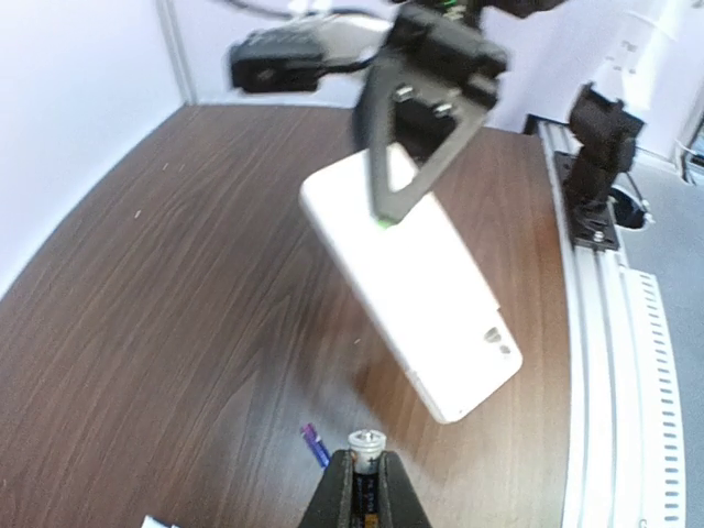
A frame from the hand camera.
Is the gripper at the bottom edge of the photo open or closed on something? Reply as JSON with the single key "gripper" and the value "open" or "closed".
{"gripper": "closed"}

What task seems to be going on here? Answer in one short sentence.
Two robot grippers seem to be handling objects together, one holding up a long white item while the other grips a small thin piece.

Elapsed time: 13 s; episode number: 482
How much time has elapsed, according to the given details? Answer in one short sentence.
The elapsed time is 13 s.

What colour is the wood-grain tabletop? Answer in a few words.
Dark brown

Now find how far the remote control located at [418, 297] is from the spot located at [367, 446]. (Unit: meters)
0.088 m

